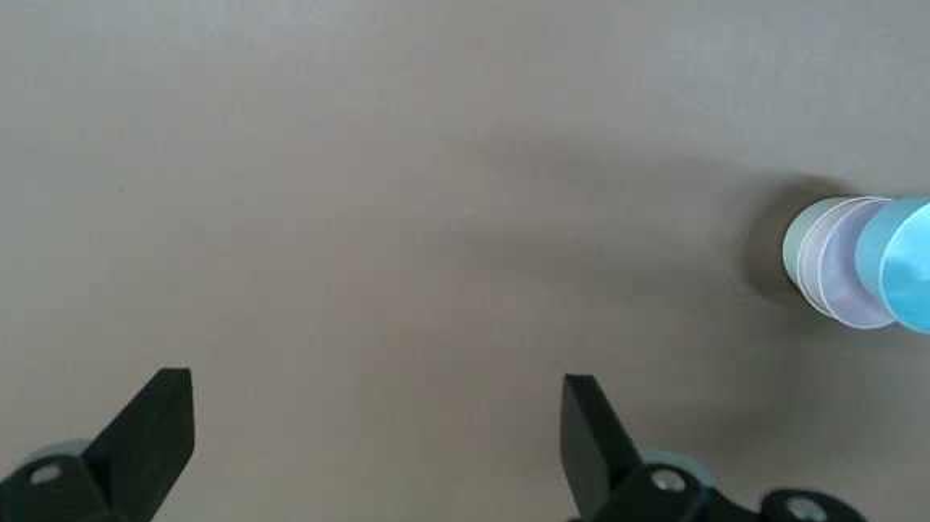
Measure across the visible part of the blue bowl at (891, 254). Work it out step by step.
Real size ≈ 8.7 cm
Edge pixels: (892, 202), (892, 312)
Apparent size = 312 - 202 = 110 px
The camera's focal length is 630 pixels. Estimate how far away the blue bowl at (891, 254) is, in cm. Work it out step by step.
Distance = focal length · real size / apparent size = 630 · 8.7 / 110 = 49.8 cm
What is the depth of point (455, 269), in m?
0.60
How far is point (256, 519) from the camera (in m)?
0.65
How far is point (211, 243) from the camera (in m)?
0.60
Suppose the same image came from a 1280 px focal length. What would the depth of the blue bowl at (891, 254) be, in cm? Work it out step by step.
Distance = focal length · real size / apparent size = 1280 · 8.7 / 110 = 101.2 cm
